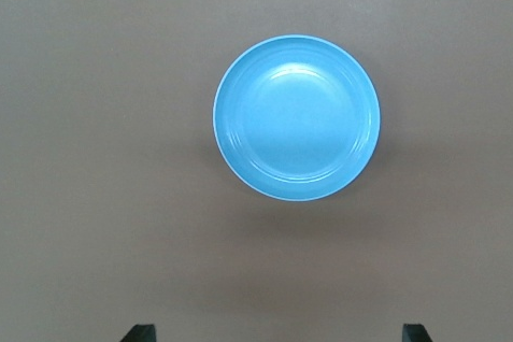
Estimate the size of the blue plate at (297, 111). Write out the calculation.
Actual size ≈ 19.6 cm
Edge pixels: (237, 59), (355, 177)
Size in the image = √((355 - 237)² + (177 - 59)²) = 167 px
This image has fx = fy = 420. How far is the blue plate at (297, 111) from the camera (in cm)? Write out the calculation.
Distance from the camera = focal length × actual size / size in the image = 420 × 19.6 / 167 = 49.3 cm
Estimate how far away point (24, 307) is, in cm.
59.7
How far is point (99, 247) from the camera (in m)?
0.569
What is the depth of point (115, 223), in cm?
55.8
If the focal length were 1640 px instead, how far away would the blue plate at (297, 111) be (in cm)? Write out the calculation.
Distance from the camera = focal length × actual size / size in the image = 1640 × 19.6 / 167 = 192.5 cm
